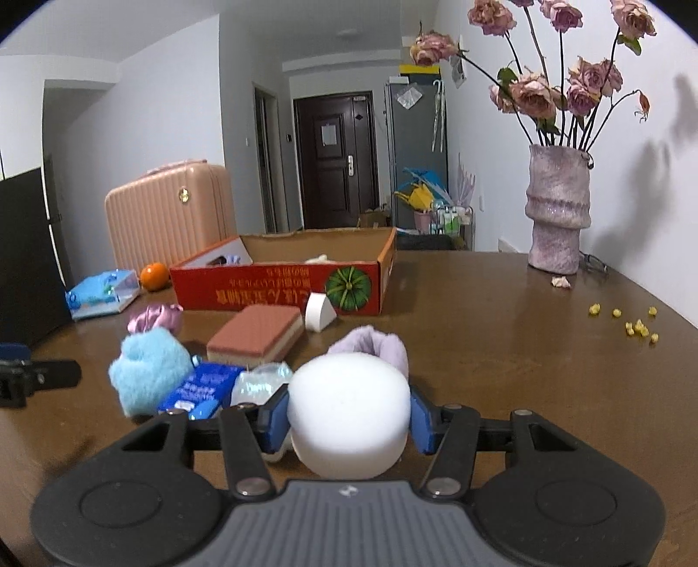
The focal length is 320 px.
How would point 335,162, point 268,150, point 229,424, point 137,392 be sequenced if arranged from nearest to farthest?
1. point 229,424
2. point 137,392
3. point 268,150
4. point 335,162

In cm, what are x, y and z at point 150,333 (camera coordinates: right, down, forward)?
(-19.3, 1.8, 27.2)

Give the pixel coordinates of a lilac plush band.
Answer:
[371, 344]

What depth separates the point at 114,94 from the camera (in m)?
2.17

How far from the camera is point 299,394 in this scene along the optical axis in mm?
119

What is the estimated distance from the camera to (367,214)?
425.7cm

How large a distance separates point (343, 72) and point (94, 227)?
393.0cm

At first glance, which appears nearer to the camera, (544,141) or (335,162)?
(544,141)

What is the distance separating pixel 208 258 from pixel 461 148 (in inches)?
87.80

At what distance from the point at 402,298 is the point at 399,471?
0.29 m

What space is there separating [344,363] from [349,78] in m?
4.98

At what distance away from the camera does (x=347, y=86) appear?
3833 millimetres

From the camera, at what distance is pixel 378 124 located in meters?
4.12

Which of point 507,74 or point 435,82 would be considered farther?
point 435,82

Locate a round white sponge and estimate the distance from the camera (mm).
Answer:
(349, 414), 111 mm

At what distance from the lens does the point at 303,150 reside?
4.40 meters

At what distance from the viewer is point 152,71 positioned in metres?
2.07

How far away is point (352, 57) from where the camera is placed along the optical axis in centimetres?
344.1

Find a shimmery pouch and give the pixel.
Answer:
(261, 379)

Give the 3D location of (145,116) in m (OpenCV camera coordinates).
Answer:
(-2.042, -1.973, 2.296)
